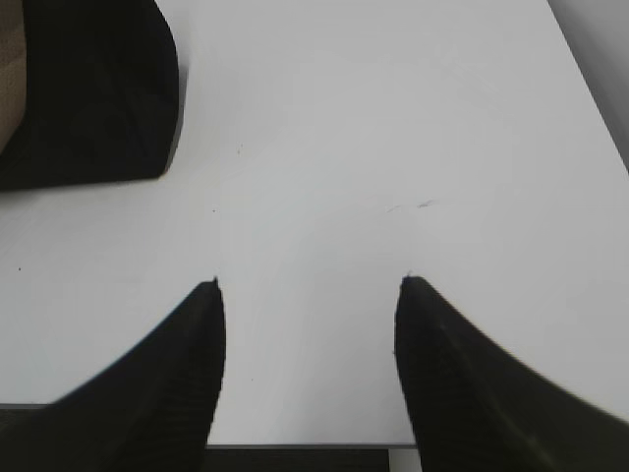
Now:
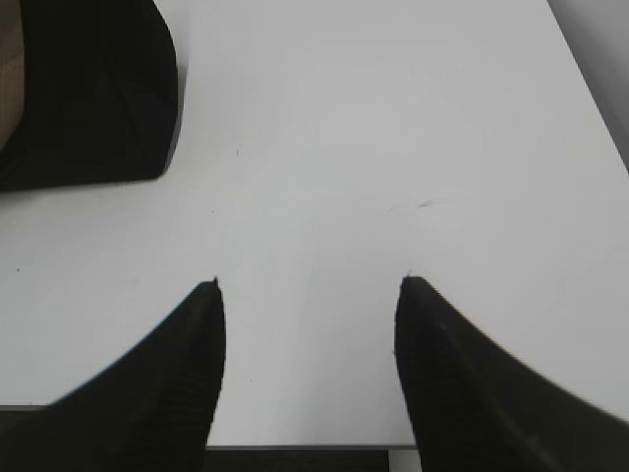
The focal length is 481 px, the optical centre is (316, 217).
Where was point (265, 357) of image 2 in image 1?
[267, 357]
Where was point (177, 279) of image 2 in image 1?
[178, 279]
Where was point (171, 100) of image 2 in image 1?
[172, 100]
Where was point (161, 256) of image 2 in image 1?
[162, 255]
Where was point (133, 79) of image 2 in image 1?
[134, 78]
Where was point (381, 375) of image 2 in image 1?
[382, 374]
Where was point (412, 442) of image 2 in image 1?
[412, 442]
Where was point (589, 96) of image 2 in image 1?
[589, 97]
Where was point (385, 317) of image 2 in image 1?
[386, 317]
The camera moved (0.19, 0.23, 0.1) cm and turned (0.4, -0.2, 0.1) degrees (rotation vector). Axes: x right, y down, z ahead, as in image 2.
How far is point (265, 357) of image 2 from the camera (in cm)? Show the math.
In image 1: (267, 357)
Lens distortion: small
With the camera's turn undone = (267, 357) rotated by (-0.4, 0.2, -0.1) degrees = (269, 361)
Shift in x = 269 - 265 = 4 px, too small to triangulate
Depth by eye ≈ 32.7 cm
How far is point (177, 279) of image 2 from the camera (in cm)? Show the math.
In image 1: (178, 279)
Lens distortion: small
With the camera's turn undone = (178, 279) rotated by (-0.4, 0.2, -0.1) degrees = (180, 283)
Shift in y = 283 - 279 = 4 px, too small to triangulate
Depth by eye ≈ 35.9 cm
